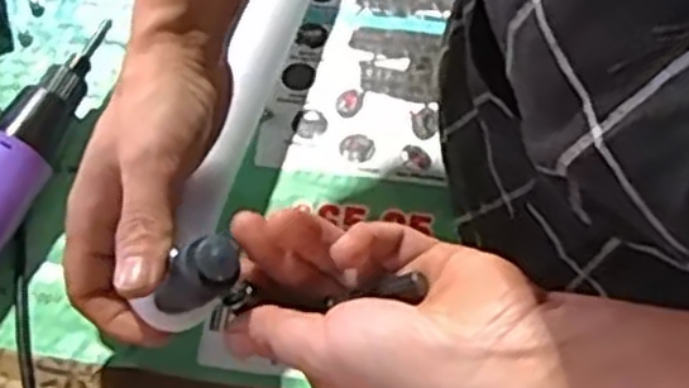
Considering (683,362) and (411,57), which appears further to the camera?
(411,57)

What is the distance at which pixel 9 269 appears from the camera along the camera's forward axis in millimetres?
449

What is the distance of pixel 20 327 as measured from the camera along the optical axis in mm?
435

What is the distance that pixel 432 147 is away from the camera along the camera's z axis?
499 mm

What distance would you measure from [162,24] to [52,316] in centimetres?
16.5

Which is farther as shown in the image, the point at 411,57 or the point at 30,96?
the point at 411,57

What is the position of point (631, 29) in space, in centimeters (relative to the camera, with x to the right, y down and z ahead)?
(5.9, -3.4, 20.1)

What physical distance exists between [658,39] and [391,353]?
133mm

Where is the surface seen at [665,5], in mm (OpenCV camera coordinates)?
(64, -37, 194)

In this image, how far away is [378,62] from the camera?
1.725 feet

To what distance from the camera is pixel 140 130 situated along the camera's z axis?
34.6cm

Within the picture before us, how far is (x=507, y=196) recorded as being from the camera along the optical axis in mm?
361

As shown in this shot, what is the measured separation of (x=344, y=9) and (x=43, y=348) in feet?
0.846

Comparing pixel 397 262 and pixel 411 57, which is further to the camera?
pixel 411 57

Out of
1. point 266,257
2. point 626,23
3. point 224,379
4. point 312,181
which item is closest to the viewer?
point 626,23

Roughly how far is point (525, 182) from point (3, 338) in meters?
0.260

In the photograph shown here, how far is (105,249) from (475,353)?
0.541 ft

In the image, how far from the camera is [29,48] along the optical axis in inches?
20.44

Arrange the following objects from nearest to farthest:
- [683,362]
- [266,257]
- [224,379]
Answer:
[683,362]
[266,257]
[224,379]

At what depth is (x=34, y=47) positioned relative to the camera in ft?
1.706

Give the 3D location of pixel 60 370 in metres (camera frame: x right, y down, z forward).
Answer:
(-0.137, 0.085, 0.428)

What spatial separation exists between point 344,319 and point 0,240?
215 millimetres

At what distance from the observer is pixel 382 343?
29.2 centimetres
